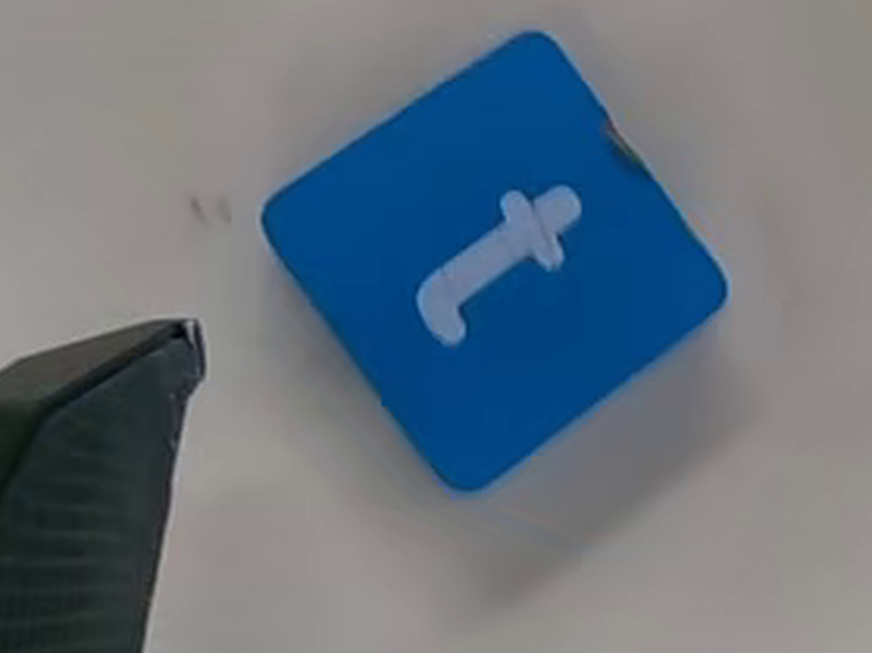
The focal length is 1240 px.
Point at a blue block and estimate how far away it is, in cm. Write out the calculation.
Location: (489, 248)
Edge pixels: (395, 117), (598, 401)
Size in the image = √((598 − 395)² + (401 − 117)²) = 349 px
Real size ≈ 3.3 cm
Depth = focal length × real size ÷ size in the image = 1240 × 3.3 ÷ 349 = 11.7 cm
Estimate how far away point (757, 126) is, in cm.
13.0
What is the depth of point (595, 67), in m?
0.13
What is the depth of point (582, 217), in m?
0.12
